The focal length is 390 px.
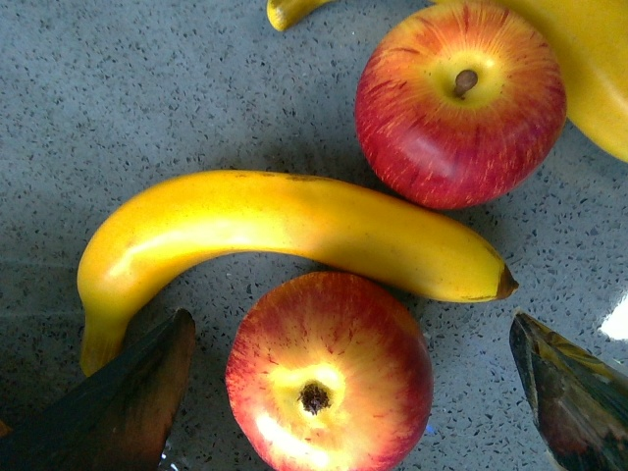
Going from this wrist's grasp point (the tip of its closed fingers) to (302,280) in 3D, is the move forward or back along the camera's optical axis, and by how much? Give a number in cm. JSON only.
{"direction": "forward", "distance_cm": 3.9}

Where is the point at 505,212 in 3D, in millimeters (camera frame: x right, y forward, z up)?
(90, 183, 14)

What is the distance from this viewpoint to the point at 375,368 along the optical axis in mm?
116

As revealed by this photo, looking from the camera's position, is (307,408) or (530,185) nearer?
(307,408)

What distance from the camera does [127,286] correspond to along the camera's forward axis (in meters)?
0.170

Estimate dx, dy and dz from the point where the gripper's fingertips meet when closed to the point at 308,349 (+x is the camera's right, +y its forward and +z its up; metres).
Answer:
(-0.010, 0.017, -0.012)

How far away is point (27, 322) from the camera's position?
200mm

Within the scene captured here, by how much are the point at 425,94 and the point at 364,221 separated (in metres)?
0.049

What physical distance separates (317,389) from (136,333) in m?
0.119

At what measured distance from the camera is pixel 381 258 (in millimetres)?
150

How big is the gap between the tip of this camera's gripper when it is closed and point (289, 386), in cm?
3.1

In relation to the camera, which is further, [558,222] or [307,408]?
[558,222]

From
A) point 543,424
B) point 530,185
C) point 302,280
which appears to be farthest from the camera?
point 530,185

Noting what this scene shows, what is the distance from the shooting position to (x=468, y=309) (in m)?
0.179

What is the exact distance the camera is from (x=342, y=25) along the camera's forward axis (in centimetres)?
20.3

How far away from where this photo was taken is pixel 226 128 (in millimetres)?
203

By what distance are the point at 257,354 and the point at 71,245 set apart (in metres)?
0.142

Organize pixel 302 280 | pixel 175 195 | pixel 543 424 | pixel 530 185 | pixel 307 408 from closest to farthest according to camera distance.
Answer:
1. pixel 543 424
2. pixel 307 408
3. pixel 302 280
4. pixel 175 195
5. pixel 530 185

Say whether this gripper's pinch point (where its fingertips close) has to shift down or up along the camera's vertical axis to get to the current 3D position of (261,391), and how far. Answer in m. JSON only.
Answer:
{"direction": "down", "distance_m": 0.024}

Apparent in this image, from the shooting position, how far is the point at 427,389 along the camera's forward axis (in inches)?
4.96

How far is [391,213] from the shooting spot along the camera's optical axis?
0.150m

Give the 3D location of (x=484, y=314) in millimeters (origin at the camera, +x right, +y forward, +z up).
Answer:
(78, 178, -34)

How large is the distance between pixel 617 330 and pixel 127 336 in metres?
0.229

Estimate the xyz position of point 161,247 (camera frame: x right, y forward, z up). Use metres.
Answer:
(-0.063, 0.163, -0.003)

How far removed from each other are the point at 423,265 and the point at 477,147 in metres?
0.048

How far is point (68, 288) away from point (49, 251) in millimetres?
24
